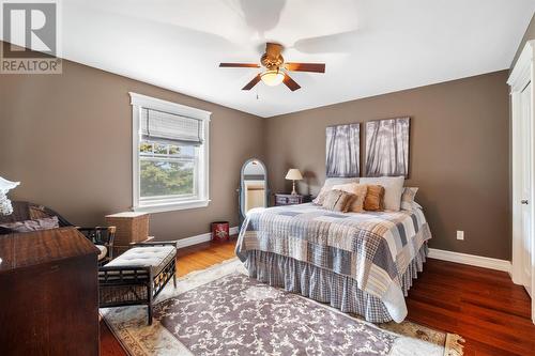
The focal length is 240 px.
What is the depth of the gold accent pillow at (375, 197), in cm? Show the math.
Edges: (374, 184), (374, 211)
Physical size ≈ 33.2 cm
Size in pixels = 211 − 184 = 27 px
Distance from the camera = focal length × physical size ÷ size in pixels = 240 × 33.2 ÷ 27 = 295.1 cm
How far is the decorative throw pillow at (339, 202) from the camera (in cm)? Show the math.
Edges: (324, 197), (351, 204)
Physical size ≈ 33.0 cm
Size in pixels = √((351 − 324)² + (204 − 197)²) = 28 px
Distance from the camera = focal length × physical size ÷ size in pixels = 240 × 33.0 ÷ 28 = 282.9 cm
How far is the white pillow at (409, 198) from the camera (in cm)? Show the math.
Edges: (411, 186), (406, 210)
Physical size ≈ 31.6 cm
Size in pixels = √((411 − 406)² + (210 − 186)²) = 25 px
Distance from the camera = focal length × physical size ÷ size in pixels = 240 × 31.6 ÷ 25 = 303.4 cm
